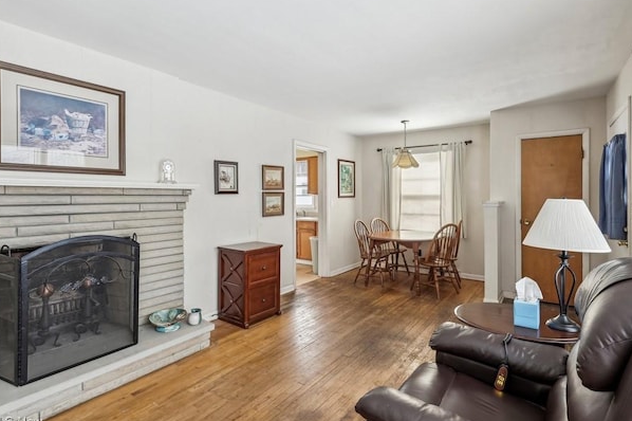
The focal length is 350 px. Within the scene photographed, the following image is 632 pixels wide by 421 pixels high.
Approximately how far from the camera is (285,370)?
2618 mm

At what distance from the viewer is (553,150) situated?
4132 mm

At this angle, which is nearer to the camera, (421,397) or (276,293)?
(421,397)

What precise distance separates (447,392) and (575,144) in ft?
12.6

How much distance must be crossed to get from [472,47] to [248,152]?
2.53 m

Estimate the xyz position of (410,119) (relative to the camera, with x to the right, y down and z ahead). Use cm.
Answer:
(133, -129, 486)

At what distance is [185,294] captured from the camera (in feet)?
11.2

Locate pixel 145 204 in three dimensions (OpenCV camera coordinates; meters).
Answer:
(-1.44, -0.05, 2.96)

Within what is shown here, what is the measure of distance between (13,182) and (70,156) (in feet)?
1.59

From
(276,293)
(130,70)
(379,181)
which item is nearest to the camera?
(130,70)

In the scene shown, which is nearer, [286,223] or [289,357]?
[289,357]

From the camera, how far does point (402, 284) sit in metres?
5.12

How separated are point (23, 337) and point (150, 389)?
818 millimetres

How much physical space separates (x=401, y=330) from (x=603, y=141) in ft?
10.3

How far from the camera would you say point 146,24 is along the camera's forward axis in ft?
7.45

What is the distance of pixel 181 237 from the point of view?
3271mm

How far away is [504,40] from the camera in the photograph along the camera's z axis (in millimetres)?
2454

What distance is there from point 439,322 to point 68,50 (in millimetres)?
3995

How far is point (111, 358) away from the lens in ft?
8.01

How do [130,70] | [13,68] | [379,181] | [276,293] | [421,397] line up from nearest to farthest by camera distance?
[421,397], [13,68], [130,70], [276,293], [379,181]

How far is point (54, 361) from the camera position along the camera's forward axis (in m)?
2.30

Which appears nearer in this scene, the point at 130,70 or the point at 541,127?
the point at 130,70

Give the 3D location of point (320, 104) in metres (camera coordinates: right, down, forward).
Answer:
(0.06, -1.27, 4.14)
